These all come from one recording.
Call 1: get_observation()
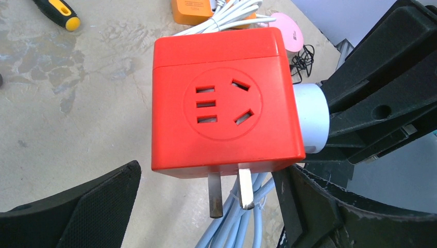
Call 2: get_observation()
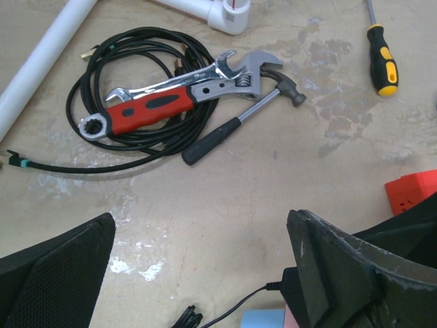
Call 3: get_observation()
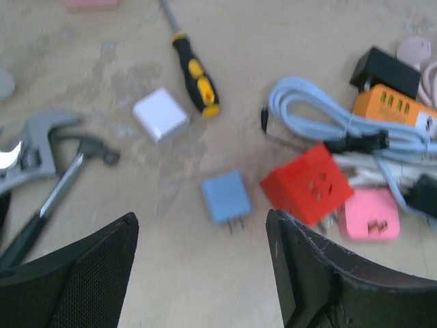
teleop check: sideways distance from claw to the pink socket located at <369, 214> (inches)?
Should be 6.6 inches to the right.

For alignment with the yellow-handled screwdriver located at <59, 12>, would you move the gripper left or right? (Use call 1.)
Left, no doubt.

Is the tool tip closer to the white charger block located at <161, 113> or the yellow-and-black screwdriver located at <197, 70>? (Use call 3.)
the white charger block

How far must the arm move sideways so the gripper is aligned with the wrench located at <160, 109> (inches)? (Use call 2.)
About 2.4 inches to the left, I think.

